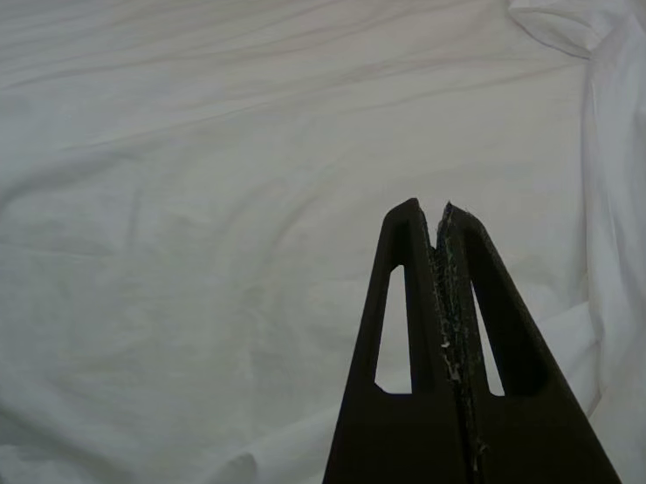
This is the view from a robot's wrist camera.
I'm trying to figure out how much farther back the point at column 137, row 20 is than the duvet at column 183, row 194. Any idea? In mm, please. Something like 285 millimeters.
